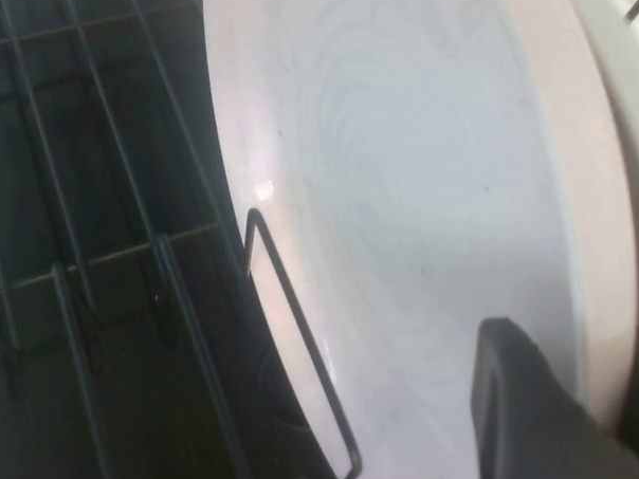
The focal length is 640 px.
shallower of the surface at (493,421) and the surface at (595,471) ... The surface at (595,471)
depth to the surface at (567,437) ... 75 millimeters
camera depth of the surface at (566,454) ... 71 millimeters
